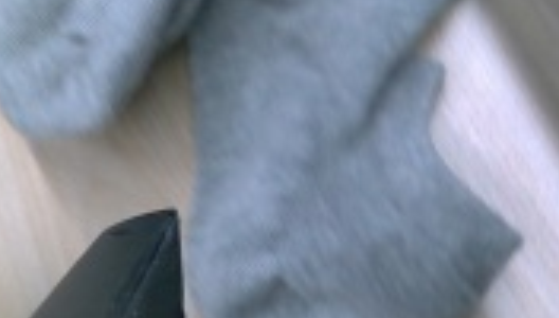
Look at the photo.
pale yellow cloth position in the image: Pale yellow cloth not found.
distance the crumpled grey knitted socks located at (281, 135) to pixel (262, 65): 0.7 in.
